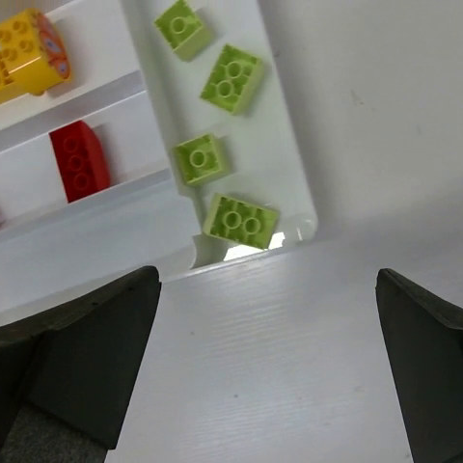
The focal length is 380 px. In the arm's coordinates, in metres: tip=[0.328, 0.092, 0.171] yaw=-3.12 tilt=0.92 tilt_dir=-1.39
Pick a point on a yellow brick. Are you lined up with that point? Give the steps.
Yellow brick: pixel (33, 48)
Spot straight below the gripper: (313, 258)
Gap right in the picture ≈ -0.215 m
Gap up in the picture ≈ 0.165 m
Picture right, in the arm's axes = (cos(yaw), sin(yaw)) = (cos(-3.12), sin(-3.12)) = (-1.000, -0.022)
Picture up, in the arm's axes = (-sin(yaw), cos(yaw)) = (0.022, -1.000)
Move = gap right × picture right + gap up × picture up = -0.215 × (-1.000, -0.022) + 0.165 × (0.022, -1.000) = (0.219, -0.160) m
Goal = tip + move = (0.328, 0.092) + (0.219, -0.160) = (0.547, -0.068) m
Distance to move = √(0.219² + (-0.160)²) = 0.271 m
Lined up (within 0.02 m)? 0.271 ≥ 0.02, so no
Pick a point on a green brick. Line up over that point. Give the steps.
Green brick: pixel (236, 221)
Spot straight below the gripper: (313, 258)
Gap right in the picture ≈ -0.054 m
Gap up in the picture ≈ 0.029 m
Picture right, in the arm's axes = (cos(yaw), sin(yaw)) = (cos(-3.12), sin(-3.12)) = (-1.000, -0.022)
Picture up, in the arm's axes = (-sin(yaw), cos(yaw)) = (0.022, -1.000)
Move = gap right × picture right + gap up × picture up = -0.054 × (-1.000, -0.022) + 0.029 × (0.022, -1.000) = (0.055, -0.028) m
Goal = tip + move = (0.328, 0.092) + (0.055, -0.028) = (0.383, 0.064) m
Distance to move = √(0.055² + (-0.028)²) = 0.062 m
Lined up to begin with (within 0.02 m)? 0.062 ≥ 0.02, so no
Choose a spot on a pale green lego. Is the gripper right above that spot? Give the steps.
Pale green lego: pixel (180, 26)
Spot straight below the gripper: (313, 258)
Gap right in the picture ≈ -0.103 m
Gap up in the picture ≈ 0.185 m
Picture right, in the arm's axes = (cos(yaw), sin(yaw)) = (cos(-3.12), sin(-3.12)) = (-1.000, -0.022)
Picture up, in the arm's axes = (-sin(yaw), cos(yaw)) = (0.022, -1.000)
Move = gap right × picture right + gap up × picture up = -0.103 × (-1.000, -0.022) + 0.185 × (0.022, -1.000) = (0.107, -0.183) m
Goal = tip + move = (0.328, 0.092) + (0.107, -0.183) = (0.435, -0.091) m
Distance to move = √(0.107² + (-0.183)²) = 0.212 m
Lined up (within 0.02 m)? 0.212 ≥ 0.02, so no
